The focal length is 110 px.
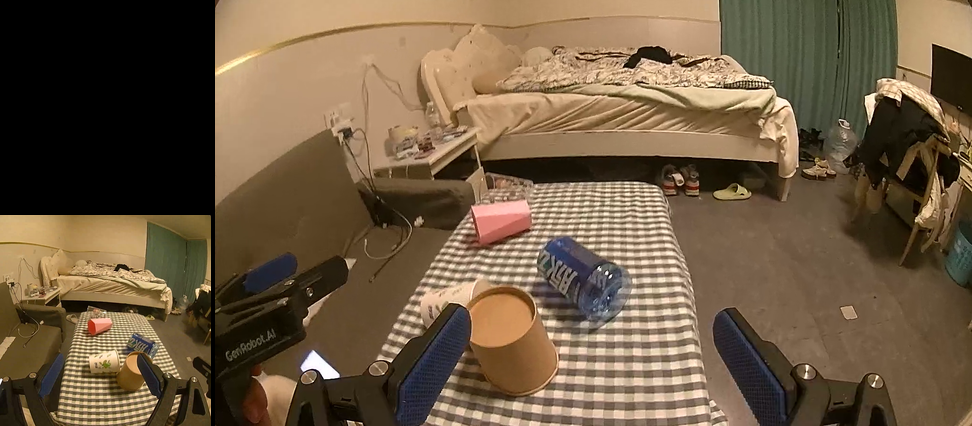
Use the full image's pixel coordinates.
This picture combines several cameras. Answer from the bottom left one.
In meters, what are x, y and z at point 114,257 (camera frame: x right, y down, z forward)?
(0.268, -1.710, 2.481)

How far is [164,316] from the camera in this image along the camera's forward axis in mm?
1700

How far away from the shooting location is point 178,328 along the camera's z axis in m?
1.567

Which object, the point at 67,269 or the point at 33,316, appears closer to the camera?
the point at 33,316

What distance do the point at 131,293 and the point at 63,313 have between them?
3.444 feet

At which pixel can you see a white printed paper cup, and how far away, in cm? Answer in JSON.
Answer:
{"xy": [104, 361], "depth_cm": 26.6}

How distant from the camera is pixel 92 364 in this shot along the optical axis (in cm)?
26.3

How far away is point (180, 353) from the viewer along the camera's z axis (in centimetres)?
104.3

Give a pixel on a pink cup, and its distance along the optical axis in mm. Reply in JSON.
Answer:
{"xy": [99, 326], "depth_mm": 431}

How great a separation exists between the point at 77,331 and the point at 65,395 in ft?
0.945

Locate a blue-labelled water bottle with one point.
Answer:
(143, 346)

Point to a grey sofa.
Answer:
(1, 336)

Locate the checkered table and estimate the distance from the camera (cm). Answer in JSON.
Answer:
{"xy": [104, 399], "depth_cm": 21.7}

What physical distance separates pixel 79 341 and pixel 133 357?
22.5 cm

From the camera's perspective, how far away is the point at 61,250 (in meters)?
1.719

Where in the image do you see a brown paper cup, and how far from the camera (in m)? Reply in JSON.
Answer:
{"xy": [130, 375], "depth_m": 0.220}

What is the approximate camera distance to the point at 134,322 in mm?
568

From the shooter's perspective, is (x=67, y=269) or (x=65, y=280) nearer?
(x=65, y=280)

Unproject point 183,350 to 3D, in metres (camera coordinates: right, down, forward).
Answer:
(1.063, 0.389, 1.081)

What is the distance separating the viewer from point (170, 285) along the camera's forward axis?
2.857 meters

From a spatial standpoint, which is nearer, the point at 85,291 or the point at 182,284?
the point at 85,291

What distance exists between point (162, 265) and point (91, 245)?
7.098 feet

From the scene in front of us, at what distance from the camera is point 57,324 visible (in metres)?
0.831
